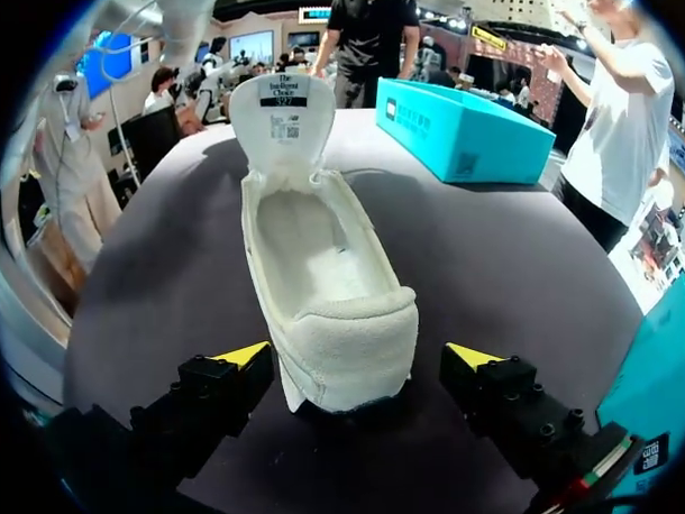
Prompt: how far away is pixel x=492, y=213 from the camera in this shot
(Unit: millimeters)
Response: Around 308 millimeters

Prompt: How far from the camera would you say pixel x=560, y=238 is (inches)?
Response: Around 10.9 inches

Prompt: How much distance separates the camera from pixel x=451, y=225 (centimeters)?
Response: Around 28.5 centimeters

